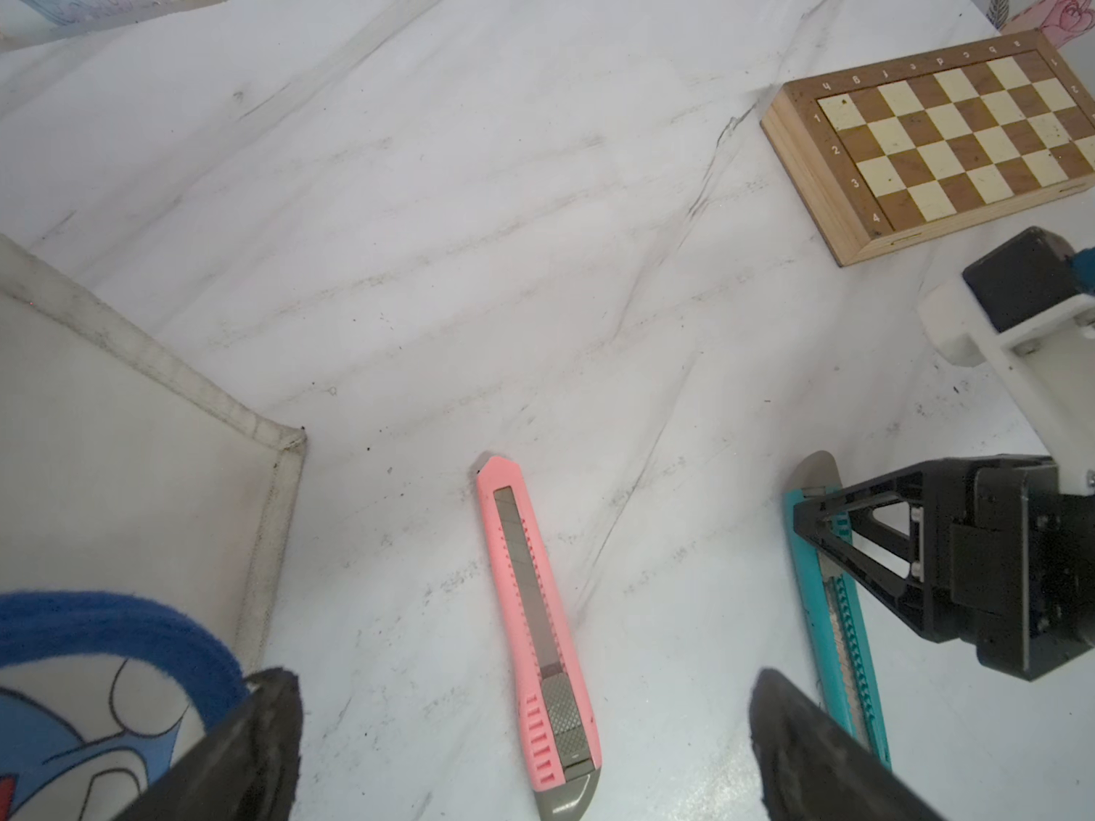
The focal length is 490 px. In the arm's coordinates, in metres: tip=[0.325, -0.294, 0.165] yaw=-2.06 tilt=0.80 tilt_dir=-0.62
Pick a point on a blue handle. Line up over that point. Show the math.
Blue handle: at (28, 633)
Spot straight below the gripper: (490, 640)
Gap right in the image ≈ -0.095 m
Gap up in the image ≈ 0.013 m
Image right, in the arm's axes = (cos(yaw), sin(yaw)) = (cos(-2.06), sin(-2.06)) = (-0.470, -0.883)
Image up, in the arm's axes = (-sin(yaw), cos(yaw)) = (0.883, -0.470)
Move = gap right × image right + gap up × image up = -0.095 × (-0.470, -0.883) + 0.013 × (0.883, -0.470) = (0.056, 0.078) m
Goal = tip + move = (0.325, -0.294) + (0.056, 0.078) = (0.381, -0.216) m
Length of the move = √(0.056² + 0.078²) = 0.096 m
Lined up before the move (within 0.02 m)? 0.096 ≥ 0.02, so no
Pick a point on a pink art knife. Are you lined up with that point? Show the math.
Pink art knife: at (536, 626)
Spot straight below the gripper: (490, 640)
Gap right in the image ≈ 0.021 m
Gap up in the image ≈ 0.007 m
Image right, in the arm's axes = (cos(yaw), sin(yaw)) = (cos(-2.06), sin(-2.06)) = (-0.470, -0.883)
Image up, in the arm's axes = (-sin(yaw), cos(yaw)) = (0.883, -0.470)
Move = gap right × image right + gap up × image up = 0.021 × (-0.470, -0.883) + 0.007 × (0.883, -0.470) = (-0.004, -0.022) m
Goal = tip + move = (0.325, -0.294) + (-0.004, -0.022) = (0.321, -0.316) m
Length of the move = √((-0.004)² + (-0.022)²) = 0.022 m
Lined up (within 0.02 m)? 0.022 ≥ 0.02, so no
